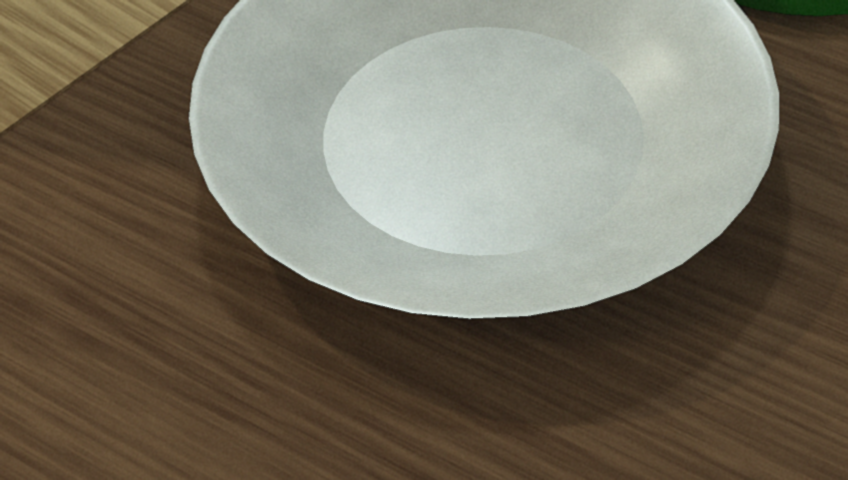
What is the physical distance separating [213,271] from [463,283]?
0.232 feet

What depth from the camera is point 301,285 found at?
1.388 feet

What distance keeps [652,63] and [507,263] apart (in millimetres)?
86

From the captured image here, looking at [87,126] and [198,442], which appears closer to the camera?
[198,442]

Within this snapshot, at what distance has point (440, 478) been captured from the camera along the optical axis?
0.38 meters

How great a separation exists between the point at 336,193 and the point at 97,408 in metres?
0.09

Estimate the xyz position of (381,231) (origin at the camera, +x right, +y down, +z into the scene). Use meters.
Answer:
(-0.012, -0.002, 0.429)

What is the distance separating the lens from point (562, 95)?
46.1 cm

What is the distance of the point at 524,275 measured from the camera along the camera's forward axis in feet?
1.34

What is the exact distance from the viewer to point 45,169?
0.46 metres

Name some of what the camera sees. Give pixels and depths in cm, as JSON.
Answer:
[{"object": "plate", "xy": [483, 143], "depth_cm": 45.0}]

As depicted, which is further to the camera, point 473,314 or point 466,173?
point 466,173

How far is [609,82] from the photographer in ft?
1.52

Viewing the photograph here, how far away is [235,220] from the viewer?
0.41 m

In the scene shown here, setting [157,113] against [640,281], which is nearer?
[640,281]

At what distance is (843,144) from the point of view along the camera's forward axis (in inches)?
17.71

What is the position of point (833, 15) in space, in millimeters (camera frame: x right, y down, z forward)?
(126, -69, 486)

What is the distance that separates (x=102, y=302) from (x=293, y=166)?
64 mm
